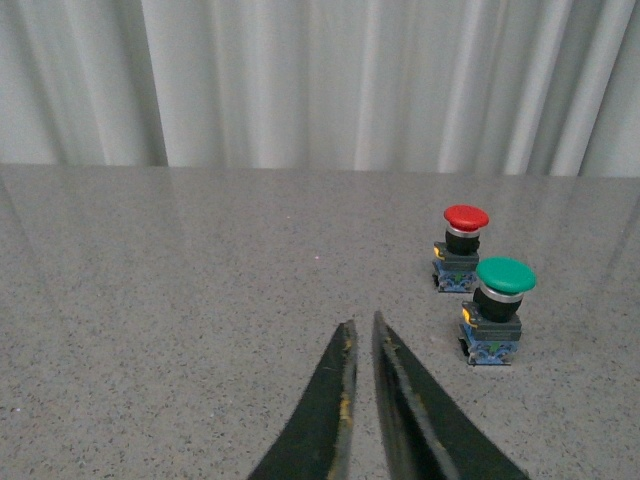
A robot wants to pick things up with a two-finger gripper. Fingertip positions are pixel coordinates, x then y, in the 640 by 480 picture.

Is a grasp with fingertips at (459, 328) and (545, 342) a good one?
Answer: No

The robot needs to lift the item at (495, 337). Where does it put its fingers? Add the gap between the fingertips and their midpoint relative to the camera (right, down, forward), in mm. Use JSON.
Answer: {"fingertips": [[457, 304], [535, 305]], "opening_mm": 58, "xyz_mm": [129, 43, 289]}

